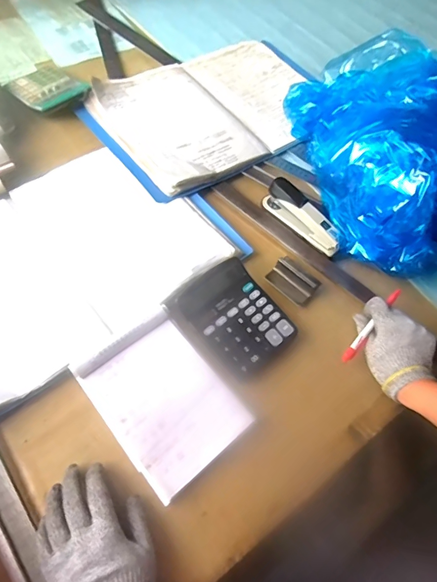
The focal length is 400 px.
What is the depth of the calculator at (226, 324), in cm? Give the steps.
Edges: (197, 278), (272, 361)
Real span parallel to the image plane: about 15.1 cm
Span in pixels = sqrt((272 - 197)^2 + (361 - 278)^2) = 112 px
Depth = focal length * real span / span in pixels = 400 * 15.1 / 112 = 53.9 cm
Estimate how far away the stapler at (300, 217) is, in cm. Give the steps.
Edges: (269, 188), (338, 244)
Real span parallel to the image plane: about 14.1 cm
Span in pixels = sqrt((338 - 269)^2 + (244 - 188)^2) = 89 px
Depth = focal length * real span / span in pixels = 400 * 14.1 / 89 = 63.4 cm
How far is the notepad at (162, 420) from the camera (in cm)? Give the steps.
Edges: (107, 342), (204, 469)
Real span parallel to the image plane: about 19.8 cm
Span in pixels = sqrt((204 - 107)^2 + (469 - 342)^2) = 160 px
Depth = focal length * real span / span in pixels = 400 * 19.8 / 160 = 49.5 cm
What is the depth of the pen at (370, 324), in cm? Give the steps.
Edges: (399, 290), (343, 362)
Real span parallel to the image plane: about 12.8 cm
Span in pixels = sqrt((399 - 343)^2 + (362 - 290)^2) = 91 px
Depth = focal length * real span / span in pixels = 400 * 12.8 / 91 = 56.3 cm
